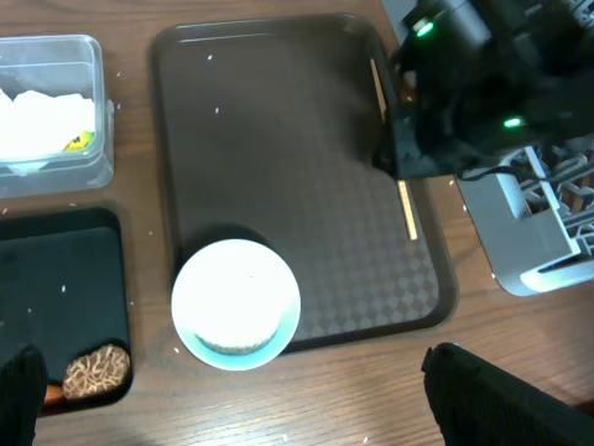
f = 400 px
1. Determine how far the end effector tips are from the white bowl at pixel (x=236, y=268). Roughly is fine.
31 cm
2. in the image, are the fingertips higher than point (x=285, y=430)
yes
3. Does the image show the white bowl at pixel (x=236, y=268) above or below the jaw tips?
above
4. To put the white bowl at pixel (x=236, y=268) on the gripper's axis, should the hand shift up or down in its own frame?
down
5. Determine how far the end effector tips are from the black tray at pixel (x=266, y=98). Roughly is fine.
44 cm
